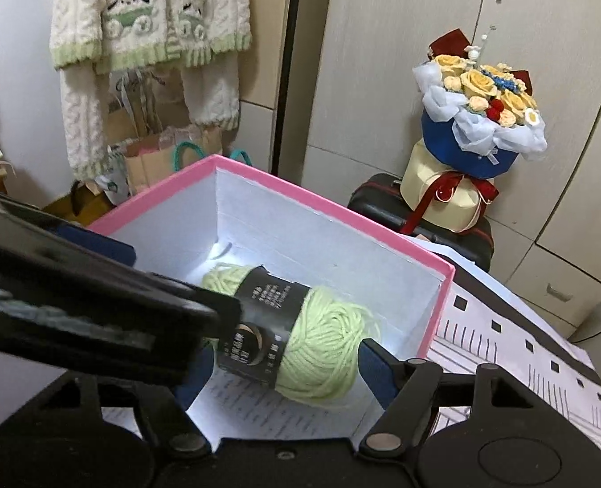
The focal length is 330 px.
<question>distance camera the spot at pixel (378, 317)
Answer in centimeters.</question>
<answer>Its depth is about 25.3 centimeters.</answer>
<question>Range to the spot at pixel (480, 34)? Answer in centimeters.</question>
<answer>About 55.7 centimeters from the camera.</answer>
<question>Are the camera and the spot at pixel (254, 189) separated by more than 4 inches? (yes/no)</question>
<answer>yes</answer>
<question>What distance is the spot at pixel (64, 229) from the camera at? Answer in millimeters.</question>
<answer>Roughly 138 millimeters.</answer>
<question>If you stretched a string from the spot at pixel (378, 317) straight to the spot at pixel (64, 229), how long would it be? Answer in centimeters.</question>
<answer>Looks like 22.5 centimeters.</answer>
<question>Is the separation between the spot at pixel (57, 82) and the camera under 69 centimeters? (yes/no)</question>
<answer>no</answer>
